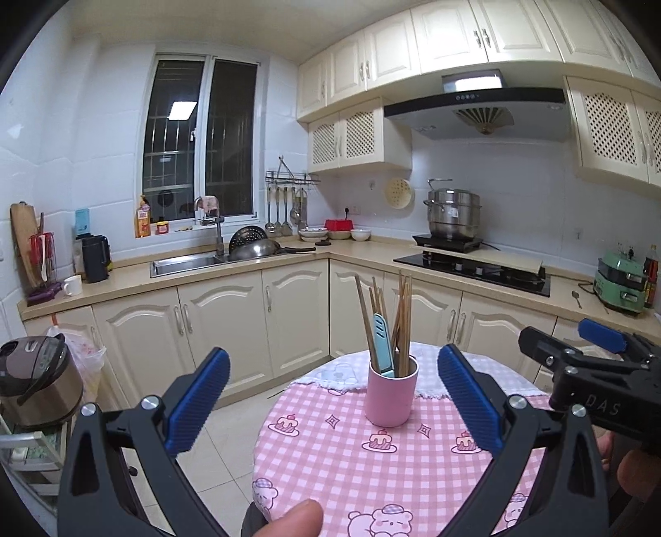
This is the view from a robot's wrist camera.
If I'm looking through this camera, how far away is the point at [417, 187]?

1.58 meters.

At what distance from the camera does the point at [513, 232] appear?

1.16 meters.

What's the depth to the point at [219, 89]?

1.36 meters.

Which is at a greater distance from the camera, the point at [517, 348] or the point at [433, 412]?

The point at [517, 348].

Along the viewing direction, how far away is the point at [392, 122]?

1.35 meters.

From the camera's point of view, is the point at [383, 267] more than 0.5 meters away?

Yes.

